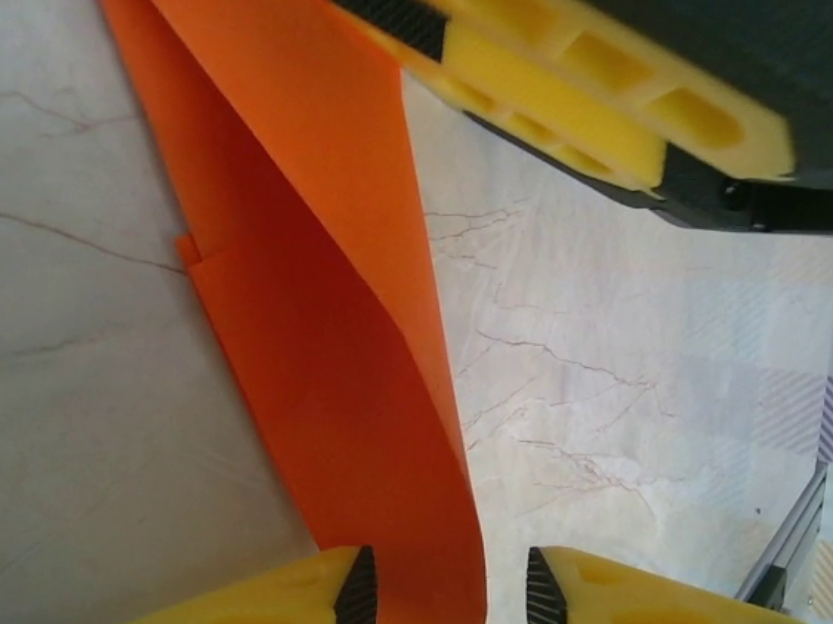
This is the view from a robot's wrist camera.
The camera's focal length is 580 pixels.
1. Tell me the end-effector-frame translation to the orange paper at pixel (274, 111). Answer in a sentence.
The three-part move needed to put the fingertips on the orange paper at pixel (274, 111) is 0.024 metres left, 0.068 metres up and 0.016 metres forward.
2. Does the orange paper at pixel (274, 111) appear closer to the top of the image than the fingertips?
Yes.
